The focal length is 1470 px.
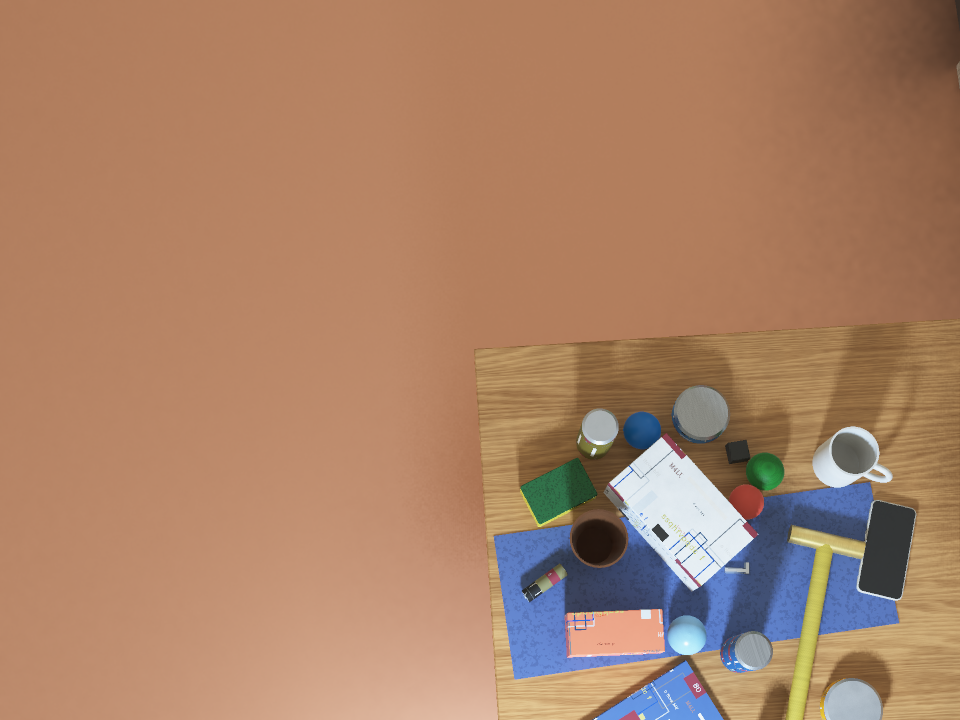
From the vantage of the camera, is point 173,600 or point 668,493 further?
point 173,600

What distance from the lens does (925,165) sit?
10.610ft

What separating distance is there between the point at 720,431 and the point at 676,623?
295mm

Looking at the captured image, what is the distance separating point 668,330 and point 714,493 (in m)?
1.064

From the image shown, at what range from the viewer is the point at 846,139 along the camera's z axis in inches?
127.88

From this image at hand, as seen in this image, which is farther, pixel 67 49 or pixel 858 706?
pixel 67 49

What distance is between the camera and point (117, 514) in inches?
120.06

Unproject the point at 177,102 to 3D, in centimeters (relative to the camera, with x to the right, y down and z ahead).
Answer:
(-67.4, -57.3, 326.7)

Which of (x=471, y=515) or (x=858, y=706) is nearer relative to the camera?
(x=858, y=706)

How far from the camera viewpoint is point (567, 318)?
3.150m

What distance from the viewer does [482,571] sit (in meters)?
3.023

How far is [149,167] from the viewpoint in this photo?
10.599 feet

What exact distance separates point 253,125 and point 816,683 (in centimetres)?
179.1

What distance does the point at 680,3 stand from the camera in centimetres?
332.6

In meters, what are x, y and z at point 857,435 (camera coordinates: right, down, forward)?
(0.555, 0.111, 2.155)

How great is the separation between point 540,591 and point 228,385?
117.8cm

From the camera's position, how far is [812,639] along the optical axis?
2133 mm
